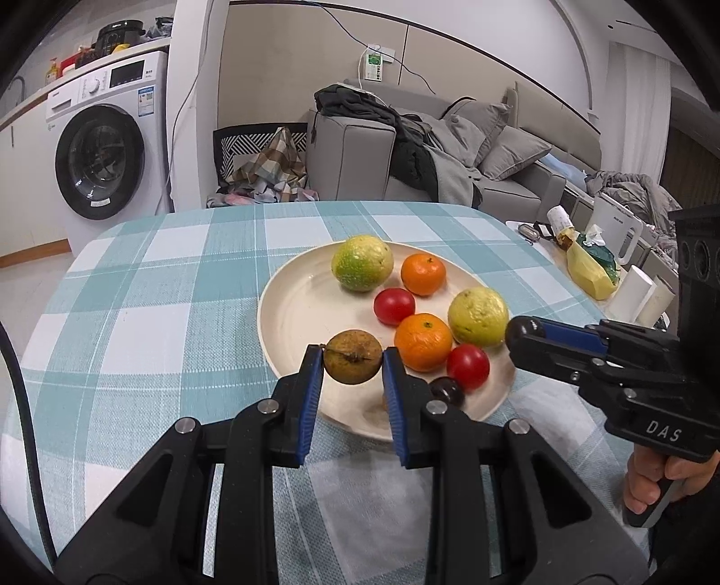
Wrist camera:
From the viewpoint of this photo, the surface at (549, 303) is 28 cm away.
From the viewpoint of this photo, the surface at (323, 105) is 88 cm away.
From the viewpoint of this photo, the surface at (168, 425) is 12 cm away.
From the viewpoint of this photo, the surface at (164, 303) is 20 cm away.
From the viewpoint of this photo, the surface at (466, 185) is 99 cm away.
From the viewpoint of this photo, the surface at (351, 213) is 39 cm away.
